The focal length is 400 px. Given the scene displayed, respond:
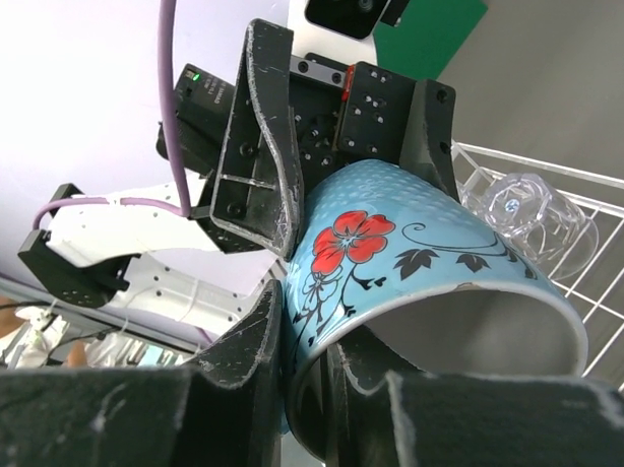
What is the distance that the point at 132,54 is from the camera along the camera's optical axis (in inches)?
27.15

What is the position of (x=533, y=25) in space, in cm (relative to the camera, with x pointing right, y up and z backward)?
(35.9, 33.8, -63.5)

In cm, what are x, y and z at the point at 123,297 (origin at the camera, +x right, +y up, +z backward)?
(-22.9, -7.8, -48.4)

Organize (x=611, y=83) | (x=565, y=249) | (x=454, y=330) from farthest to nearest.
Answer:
(x=611, y=83)
(x=565, y=249)
(x=454, y=330)

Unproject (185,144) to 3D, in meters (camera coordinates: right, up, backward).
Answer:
(-0.087, 0.061, -0.273)

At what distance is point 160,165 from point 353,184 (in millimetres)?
714

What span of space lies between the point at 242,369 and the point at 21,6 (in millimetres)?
787

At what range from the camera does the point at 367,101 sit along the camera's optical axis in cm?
22.0

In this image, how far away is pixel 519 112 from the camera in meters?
0.58

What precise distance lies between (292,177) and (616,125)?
1.594 ft

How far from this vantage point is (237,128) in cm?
19.0

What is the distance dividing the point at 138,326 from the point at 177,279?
0.54 metres

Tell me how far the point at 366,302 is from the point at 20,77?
2.588 ft

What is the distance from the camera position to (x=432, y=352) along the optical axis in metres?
0.14

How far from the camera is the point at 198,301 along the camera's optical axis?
52.8 centimetres

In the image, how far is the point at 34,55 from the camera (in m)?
0.64

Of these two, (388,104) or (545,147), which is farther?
(545,147)

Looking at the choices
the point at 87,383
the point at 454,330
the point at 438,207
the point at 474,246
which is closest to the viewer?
the point at 87,383

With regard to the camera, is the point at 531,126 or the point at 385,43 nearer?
the point at 531,126

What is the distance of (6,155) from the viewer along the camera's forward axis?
68.4 centimetres

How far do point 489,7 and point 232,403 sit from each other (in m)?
0.91

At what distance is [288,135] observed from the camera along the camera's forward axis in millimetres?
164

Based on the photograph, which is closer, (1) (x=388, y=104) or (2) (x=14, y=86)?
(1) (x=388, y=104)
